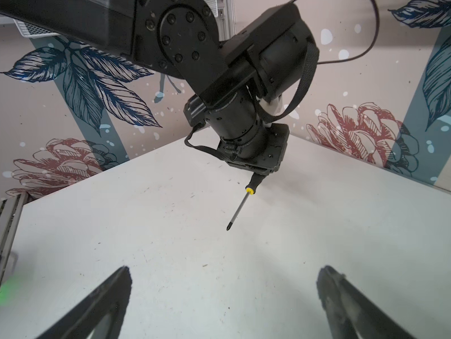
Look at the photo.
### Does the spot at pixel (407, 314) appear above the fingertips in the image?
No.

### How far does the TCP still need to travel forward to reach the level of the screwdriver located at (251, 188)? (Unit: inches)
Something like 8.1 inches.

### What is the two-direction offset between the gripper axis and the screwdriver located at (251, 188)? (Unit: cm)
It's 4.7 centimetres right and 8.6 centimetres down.

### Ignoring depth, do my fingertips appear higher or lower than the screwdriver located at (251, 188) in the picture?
In the picture, the fingertips appear lower than the screwdriver located at (251, 188).

